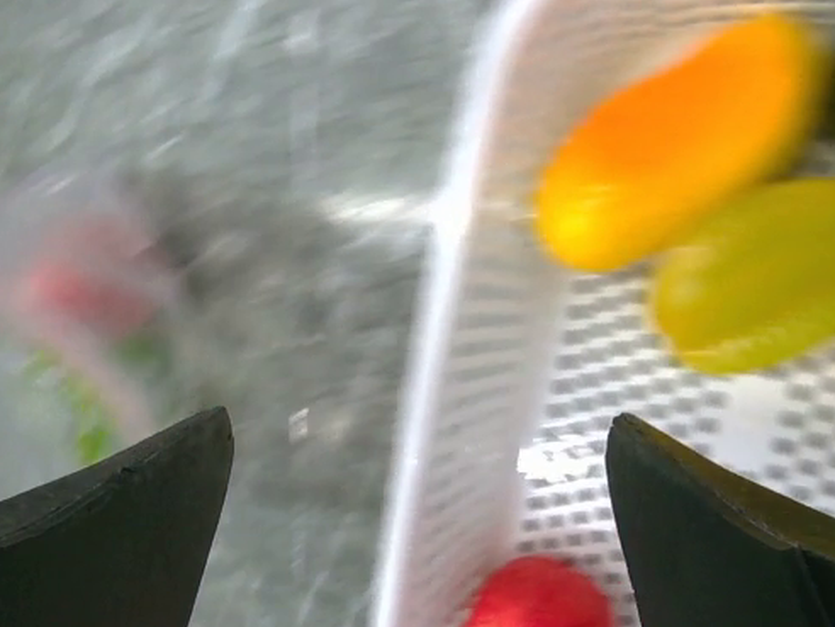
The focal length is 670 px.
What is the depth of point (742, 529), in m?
0.083
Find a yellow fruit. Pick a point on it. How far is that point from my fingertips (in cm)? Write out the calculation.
Where the fingertips would meet: pixel (413, 429), depth ≈ 14.9 cm
Yellow fruit: pixel (717, 121), depth ≈ 22.9 cm
Ahead = object depth − fingertip depth = 22.9 − 14.9 = 8.0 cm
Right of the fingertips ≈ 10.2 cm
Down from the fingertips ≈ -9.6 cm
Distance = √(ahead² + right² + down²) = √(8.0² + 10.2² + (-9.6)²) = 16.1 cm
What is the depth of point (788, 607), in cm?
7.0
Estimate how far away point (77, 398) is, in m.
0.454
